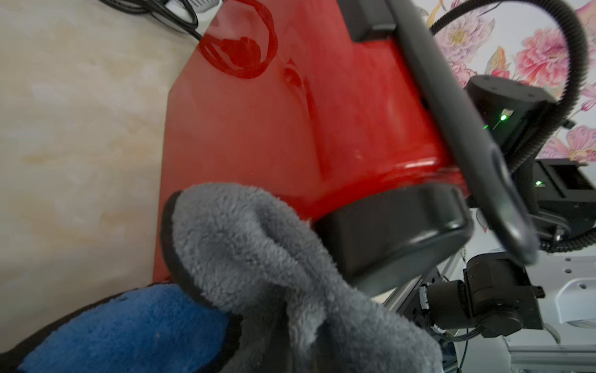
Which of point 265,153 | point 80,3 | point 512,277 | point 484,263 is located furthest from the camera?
point 484,263

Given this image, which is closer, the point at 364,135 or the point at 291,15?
the point at 364,135

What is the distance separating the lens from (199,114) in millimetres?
170

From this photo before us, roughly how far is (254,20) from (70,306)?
18.9 cm

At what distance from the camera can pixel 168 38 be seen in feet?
0.890

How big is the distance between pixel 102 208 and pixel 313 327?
17.6 cm

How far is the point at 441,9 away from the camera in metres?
0.601

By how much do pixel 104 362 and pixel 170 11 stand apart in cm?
29.7

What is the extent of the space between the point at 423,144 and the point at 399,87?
2.2cm

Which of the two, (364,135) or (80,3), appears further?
(80,3)

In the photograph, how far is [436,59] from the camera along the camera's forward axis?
0.279 ft

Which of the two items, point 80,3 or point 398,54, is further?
point 80,3

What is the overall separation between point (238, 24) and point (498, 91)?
20.4 centimetres

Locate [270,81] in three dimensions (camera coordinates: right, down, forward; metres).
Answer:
(-0.014, -0.048, 0.117)

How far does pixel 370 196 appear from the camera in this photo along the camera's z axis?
0.085 metres

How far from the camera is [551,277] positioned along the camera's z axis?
277 millimetres

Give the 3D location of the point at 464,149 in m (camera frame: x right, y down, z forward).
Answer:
(0.052, -0.011, 0.074)

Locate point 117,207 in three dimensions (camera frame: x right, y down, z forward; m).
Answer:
(-0.133, 0.014, 0.180)

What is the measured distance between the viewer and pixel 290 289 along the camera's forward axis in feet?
0.274

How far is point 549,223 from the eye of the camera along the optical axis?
0.206 metres

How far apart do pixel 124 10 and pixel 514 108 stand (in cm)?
36.6

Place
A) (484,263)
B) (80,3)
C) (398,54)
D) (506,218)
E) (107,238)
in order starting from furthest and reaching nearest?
(484,263) → (80,3) → (107,238) → (398,54) → (506,218)

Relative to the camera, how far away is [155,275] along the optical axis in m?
0.176
